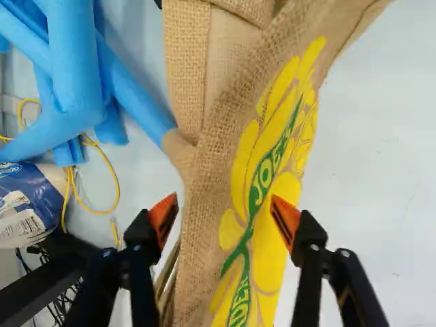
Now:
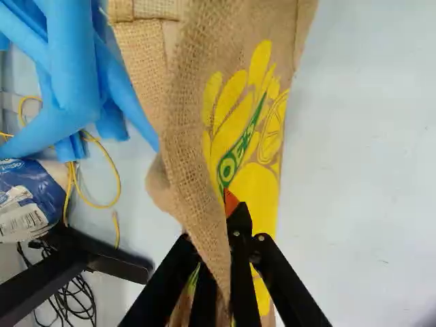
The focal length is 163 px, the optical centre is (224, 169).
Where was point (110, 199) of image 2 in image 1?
[109, 205]
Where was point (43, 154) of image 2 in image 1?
[42, 159]
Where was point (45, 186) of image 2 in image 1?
[42, 191]
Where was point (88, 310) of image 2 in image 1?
hidden
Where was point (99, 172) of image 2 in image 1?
[98, 177]
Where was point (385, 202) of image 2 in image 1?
[397, 211]
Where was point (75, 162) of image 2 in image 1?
[73, 167]
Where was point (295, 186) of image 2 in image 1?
[301, 193]
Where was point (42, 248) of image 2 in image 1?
[41, 254]
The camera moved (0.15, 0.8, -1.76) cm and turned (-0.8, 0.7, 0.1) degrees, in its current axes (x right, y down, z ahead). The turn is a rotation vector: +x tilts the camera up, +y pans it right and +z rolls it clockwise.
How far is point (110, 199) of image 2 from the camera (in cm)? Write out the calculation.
Match in image 1: (109, 205)
Lens distortion: small
Corrected for the turn = (109, 205) rotated by (0.8, -0.7, -0.1) degrees = (106, 203)
Shift in x = 106 - 110 = -4 px, too small to triangulate
Depth by eye ≈ 49.3 cm
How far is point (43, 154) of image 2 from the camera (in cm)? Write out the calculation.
Match in image 1: (42, 159)
Lens distortion: too large to triangulate
Depth by eye ≈ 46.3 cm
